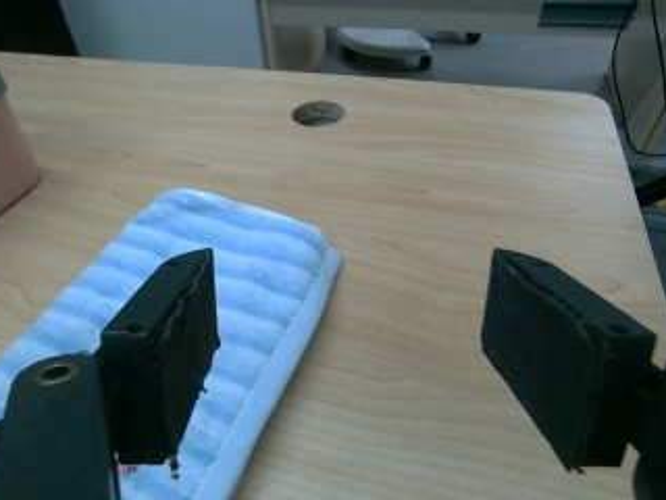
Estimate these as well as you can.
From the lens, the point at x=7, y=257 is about 11.6 inches away.
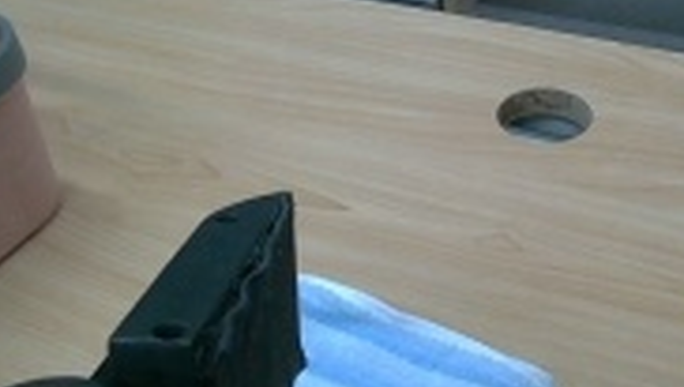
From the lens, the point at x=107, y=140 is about 17.7 inches away.
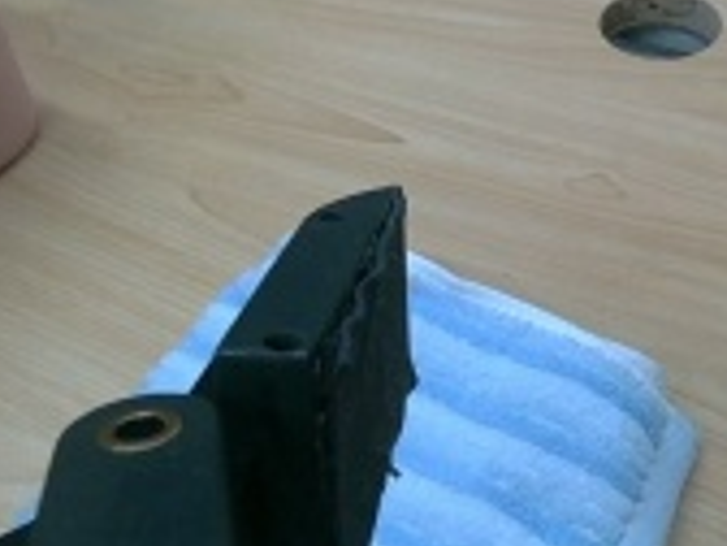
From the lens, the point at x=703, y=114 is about 12.6 inches away.
